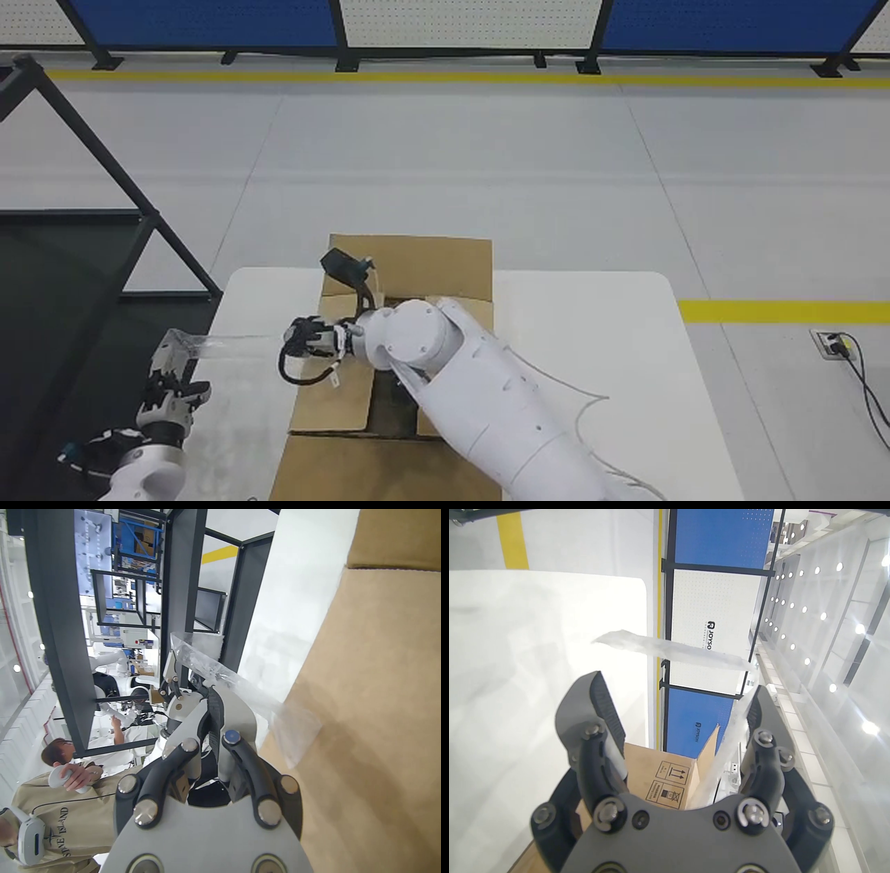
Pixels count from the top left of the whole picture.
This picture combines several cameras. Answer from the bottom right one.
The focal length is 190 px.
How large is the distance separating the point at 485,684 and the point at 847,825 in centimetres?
598.9

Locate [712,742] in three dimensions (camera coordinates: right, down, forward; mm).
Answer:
(88, 103, 390)

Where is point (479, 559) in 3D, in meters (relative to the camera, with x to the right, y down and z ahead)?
(-0.617, -0.420, 0.585)

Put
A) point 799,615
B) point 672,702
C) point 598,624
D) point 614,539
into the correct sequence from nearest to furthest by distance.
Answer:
point 598,624, point 614,539, point 672,702, point 799,615

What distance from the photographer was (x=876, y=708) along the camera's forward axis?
326.0 centimetres

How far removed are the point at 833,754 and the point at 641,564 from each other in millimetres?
5482

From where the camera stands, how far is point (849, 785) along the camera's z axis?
3.700 m

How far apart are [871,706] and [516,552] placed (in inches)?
209.88

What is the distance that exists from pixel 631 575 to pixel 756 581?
1256mm

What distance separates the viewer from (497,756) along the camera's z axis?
0.170m

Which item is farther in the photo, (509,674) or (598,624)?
(598,624)

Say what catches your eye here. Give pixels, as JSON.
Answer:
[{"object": "bag", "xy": [677, 653]}]

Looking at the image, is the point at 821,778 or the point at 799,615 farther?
the point at 799,615

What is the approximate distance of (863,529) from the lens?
10.228 ft

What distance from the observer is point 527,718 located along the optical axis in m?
0.193

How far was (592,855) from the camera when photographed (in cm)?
5.2

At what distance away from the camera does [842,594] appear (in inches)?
152.16

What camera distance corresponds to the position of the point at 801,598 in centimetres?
528.8
